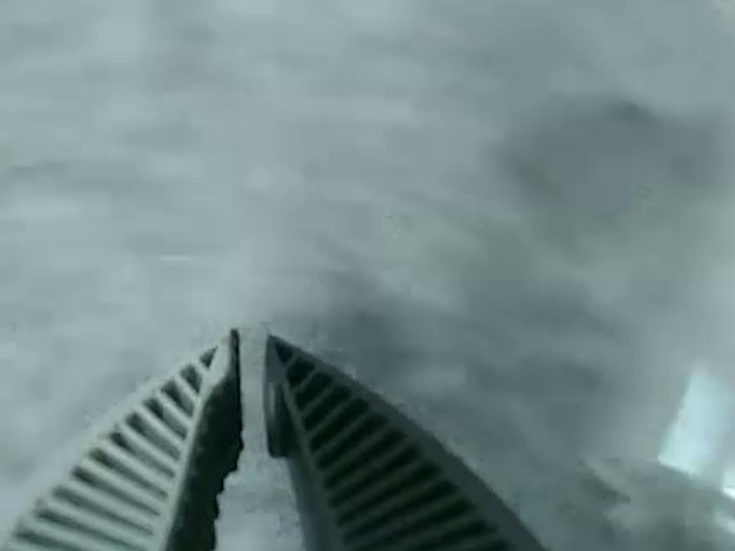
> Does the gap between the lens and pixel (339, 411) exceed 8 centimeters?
yes
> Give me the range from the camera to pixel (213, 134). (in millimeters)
It's about 176 millimeters away.
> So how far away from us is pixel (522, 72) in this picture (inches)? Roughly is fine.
Close to 7 inches.
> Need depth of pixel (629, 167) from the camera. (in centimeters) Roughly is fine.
Its depth is about 18 centimeters.
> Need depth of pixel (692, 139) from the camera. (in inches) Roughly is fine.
That's 7 inches.
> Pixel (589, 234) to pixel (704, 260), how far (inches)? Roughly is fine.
1 inch
